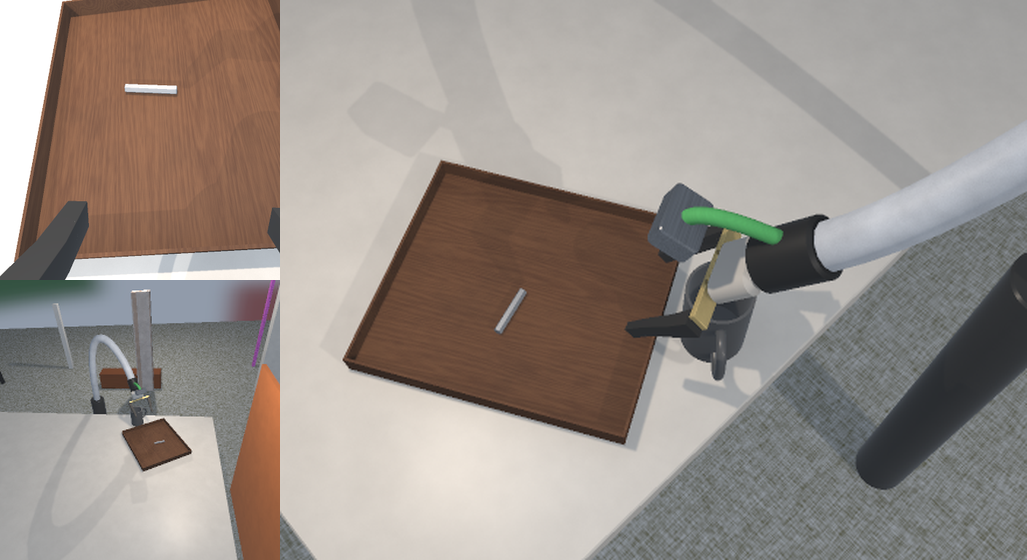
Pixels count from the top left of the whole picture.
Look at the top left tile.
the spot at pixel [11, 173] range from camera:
24.5 cm
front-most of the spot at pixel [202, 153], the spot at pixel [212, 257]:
The spot at pixel [212, 257]
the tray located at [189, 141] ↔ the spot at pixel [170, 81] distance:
7.3 cm
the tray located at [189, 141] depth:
22.7 cm
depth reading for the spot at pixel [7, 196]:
23.5 cm
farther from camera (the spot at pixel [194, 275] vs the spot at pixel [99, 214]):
The spot at pixel [99, 214]
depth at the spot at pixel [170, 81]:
26.1 cm
